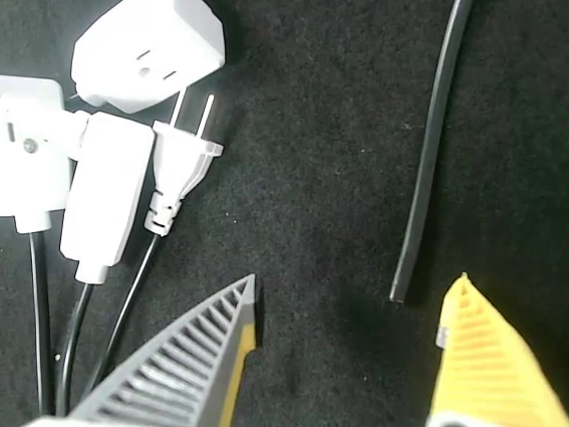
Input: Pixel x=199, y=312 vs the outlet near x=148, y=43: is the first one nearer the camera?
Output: yes
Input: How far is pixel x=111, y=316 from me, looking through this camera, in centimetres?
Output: 18.0 cm
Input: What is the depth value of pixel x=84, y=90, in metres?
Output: 0.170 m
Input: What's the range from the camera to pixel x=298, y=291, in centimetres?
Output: 15.1 cm
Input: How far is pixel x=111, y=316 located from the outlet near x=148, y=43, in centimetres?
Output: 10.4 cm
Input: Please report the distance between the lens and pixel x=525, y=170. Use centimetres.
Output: 12.9 cm
